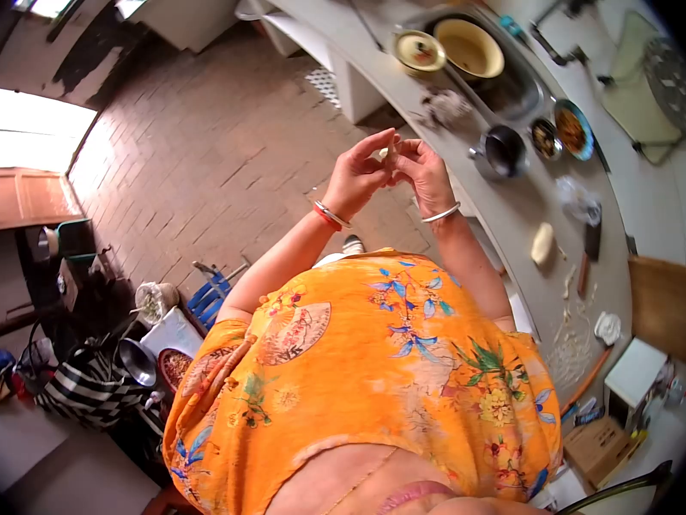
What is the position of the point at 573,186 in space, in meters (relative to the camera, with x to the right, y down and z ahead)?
(0.644, -0.195, 0.501)

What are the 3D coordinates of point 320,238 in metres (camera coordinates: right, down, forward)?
(-0.030, -0.026, 0.355)

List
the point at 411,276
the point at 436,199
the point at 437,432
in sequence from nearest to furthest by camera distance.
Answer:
1. the point at 437,432
2. the point at 411,276
3. the point at 436,199

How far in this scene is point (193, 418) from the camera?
0.564ft

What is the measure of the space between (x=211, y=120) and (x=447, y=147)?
1.442 meters

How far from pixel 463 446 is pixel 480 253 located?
27.6 centimetres

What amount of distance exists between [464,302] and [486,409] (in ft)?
0.385

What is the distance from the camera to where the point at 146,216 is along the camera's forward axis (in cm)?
148.3

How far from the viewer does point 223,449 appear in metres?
0.150

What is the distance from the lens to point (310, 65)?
3.993 ft

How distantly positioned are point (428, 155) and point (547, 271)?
56.2cm

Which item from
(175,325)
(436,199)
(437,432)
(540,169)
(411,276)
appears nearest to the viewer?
(437,432)

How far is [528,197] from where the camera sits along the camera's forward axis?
0.566 metres

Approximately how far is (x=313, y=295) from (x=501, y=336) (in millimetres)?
209

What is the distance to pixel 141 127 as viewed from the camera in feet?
4.653

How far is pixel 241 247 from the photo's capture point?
1441 millimetres

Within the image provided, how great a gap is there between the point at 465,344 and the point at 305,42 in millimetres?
1036

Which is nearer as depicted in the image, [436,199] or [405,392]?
[405,392]

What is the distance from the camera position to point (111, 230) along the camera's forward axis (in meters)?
1.535

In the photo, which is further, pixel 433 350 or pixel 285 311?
pixel 285 311

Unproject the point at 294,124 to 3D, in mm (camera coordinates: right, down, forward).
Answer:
(-260, -734, 1308)

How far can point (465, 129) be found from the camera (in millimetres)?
551

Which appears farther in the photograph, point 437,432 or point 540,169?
point 540,169
